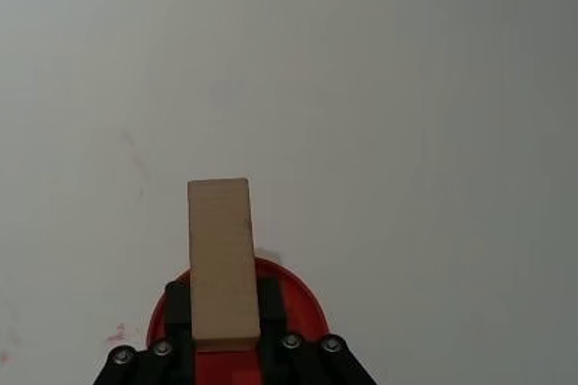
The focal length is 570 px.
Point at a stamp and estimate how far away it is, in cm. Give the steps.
Location: (222, 258)
Edge pixels: (218, 179), (226, 349)
Span in pixels = sqrt((226 - 218)^2 + (349 - 179)^2) = 170 px
True span ≈ 4.9 cm
Depth = focal length * true span / span in pixels = 570 * 4.9 / 170 = 16.4 cm
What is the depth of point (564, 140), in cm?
24.5
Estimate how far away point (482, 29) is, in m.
0.278
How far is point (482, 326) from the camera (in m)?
0.205
